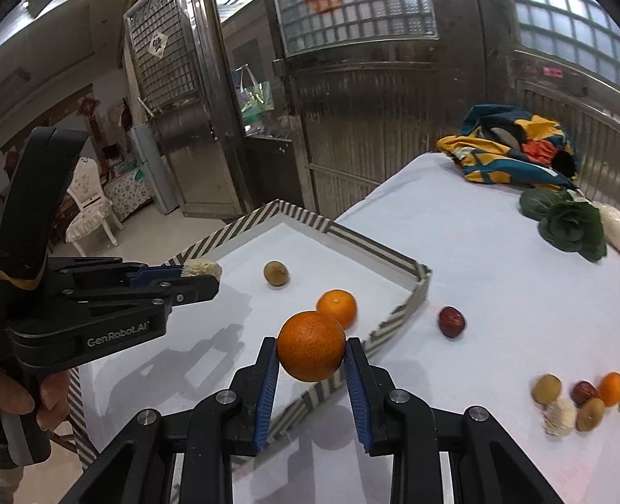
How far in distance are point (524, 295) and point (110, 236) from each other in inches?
119.02

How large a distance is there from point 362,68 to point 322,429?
88.6 centimetres

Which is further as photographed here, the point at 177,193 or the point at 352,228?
the point at 177,193

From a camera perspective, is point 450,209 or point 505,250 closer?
point 505,250

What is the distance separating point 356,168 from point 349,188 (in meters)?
0.113

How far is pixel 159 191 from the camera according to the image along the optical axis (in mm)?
2319

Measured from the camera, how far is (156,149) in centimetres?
209.8

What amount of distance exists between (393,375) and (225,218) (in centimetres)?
213.3

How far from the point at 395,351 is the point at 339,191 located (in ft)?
3.246

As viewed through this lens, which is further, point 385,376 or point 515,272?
point 515,272

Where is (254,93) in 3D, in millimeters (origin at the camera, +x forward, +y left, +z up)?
(2407, 565, 1686)

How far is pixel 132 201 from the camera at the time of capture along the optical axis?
2.658 m

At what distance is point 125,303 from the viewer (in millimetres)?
107

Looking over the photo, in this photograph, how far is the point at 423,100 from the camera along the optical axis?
0.603 meters

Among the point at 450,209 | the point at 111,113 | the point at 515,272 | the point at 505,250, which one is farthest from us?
the point at 111,113

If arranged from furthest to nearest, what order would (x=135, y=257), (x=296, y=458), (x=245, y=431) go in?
(x=135, y=257) → (x=296, y=458) → (x=245, y=431)

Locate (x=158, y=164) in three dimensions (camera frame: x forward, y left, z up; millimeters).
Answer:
(2187, 1446, 883)

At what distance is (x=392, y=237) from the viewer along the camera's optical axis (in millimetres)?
308

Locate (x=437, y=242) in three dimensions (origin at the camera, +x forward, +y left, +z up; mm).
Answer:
(291, -151, 14)

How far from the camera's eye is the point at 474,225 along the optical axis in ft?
1.007

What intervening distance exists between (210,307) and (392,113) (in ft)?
2.455

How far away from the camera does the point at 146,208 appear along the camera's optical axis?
283.1cm

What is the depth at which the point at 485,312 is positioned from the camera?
0.203 m
